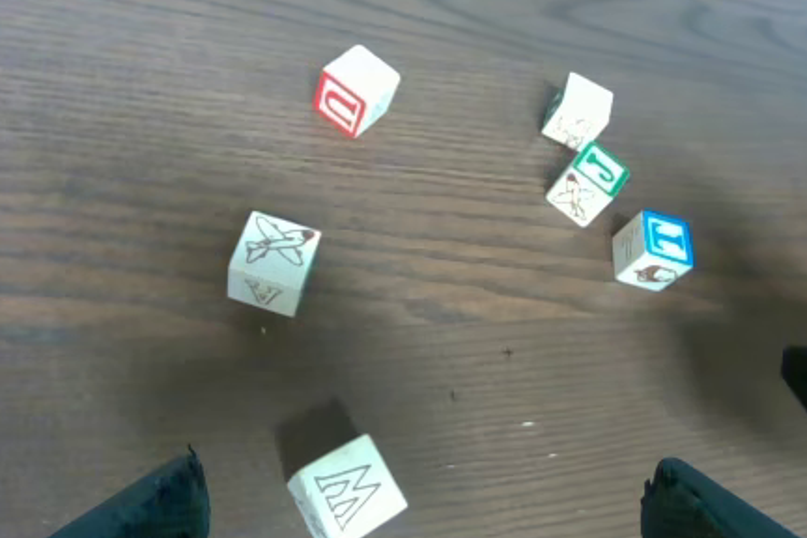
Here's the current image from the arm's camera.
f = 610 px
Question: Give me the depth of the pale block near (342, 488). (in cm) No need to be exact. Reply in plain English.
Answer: Its depth is about 21cm.

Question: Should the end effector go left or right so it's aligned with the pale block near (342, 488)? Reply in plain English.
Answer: Going by the photo, left.

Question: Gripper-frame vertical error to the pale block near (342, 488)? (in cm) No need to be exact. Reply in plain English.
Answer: It's 9cm down.

